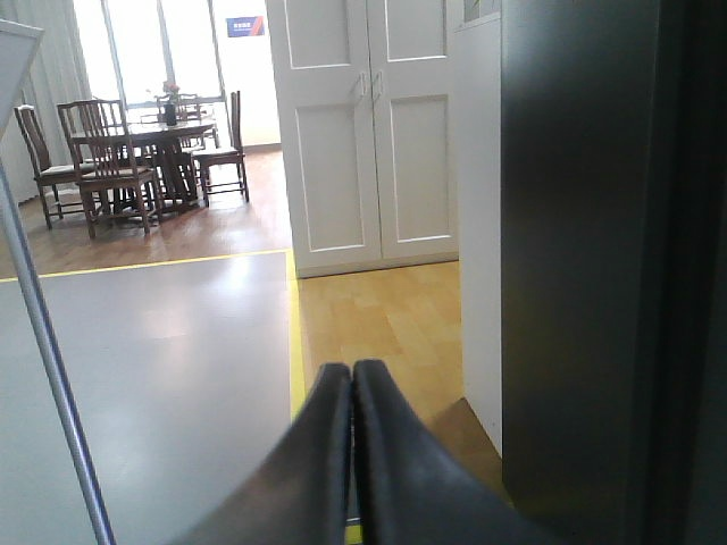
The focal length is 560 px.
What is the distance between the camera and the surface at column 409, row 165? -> 3.05 meters
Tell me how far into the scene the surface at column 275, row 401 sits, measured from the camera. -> 1.92 meters
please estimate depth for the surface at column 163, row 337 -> 2.49 meters
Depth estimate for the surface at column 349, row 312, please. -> 2.70 meters
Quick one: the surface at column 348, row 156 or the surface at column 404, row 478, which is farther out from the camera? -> the surface at column 348, row 156
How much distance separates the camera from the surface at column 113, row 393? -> 2.07 meters
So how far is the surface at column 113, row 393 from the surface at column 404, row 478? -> 2.22 meters
